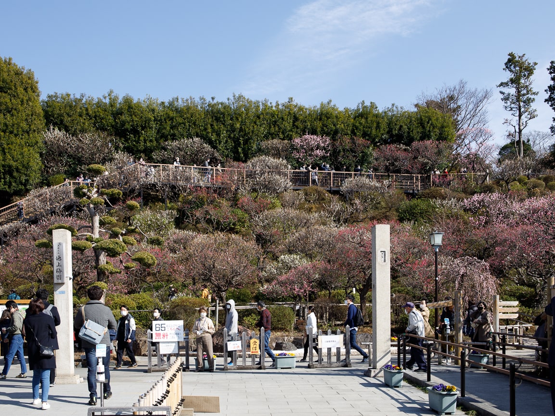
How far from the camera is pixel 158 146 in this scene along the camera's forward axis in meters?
39.3

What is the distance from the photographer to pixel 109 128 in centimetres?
3896

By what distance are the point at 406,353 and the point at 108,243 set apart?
9.09 metres

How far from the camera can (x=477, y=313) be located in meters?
14.8

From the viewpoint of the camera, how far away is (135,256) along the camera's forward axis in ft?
50.2

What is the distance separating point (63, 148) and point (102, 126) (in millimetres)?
4310

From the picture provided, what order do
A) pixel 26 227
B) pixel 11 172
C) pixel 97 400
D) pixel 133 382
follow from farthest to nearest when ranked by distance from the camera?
pixel 11 172, pixel 26 227, pixel 133 382, pixel 97 400

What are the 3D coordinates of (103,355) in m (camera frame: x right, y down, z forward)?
(-2.63, 2.22, 8.40)

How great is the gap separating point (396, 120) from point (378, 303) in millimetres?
33167

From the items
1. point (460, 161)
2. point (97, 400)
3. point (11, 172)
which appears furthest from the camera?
point (460, 161)

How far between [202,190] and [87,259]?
11.4 m

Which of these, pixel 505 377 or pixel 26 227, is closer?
pixel 505 377

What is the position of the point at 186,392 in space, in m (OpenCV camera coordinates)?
(-1.65, 3.33, 10.08)

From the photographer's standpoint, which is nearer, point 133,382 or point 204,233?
point 133,382

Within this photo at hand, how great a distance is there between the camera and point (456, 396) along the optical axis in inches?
331

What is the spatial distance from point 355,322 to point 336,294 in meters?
10.3

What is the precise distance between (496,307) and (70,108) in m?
32.3

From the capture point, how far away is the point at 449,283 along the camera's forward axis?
21.8 metres

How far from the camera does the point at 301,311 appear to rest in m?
21.8

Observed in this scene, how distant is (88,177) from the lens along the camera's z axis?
31685mm

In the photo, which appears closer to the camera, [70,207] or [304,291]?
[304,291]

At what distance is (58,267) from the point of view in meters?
10.7

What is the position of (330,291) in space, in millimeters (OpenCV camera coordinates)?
(2116, 3382, 22466)
